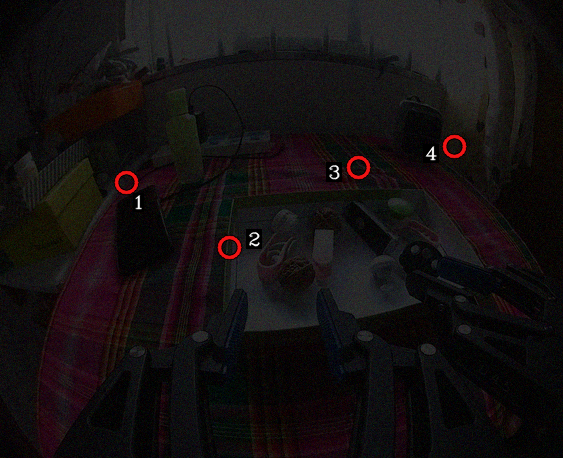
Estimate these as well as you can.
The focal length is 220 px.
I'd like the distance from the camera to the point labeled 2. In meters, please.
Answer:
0.177 m
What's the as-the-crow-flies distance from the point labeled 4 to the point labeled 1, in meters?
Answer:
0.949 m
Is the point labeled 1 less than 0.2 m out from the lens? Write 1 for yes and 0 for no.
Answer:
0
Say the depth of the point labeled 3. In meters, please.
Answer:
0.347 m
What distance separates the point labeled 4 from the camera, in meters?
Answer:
0.510 m
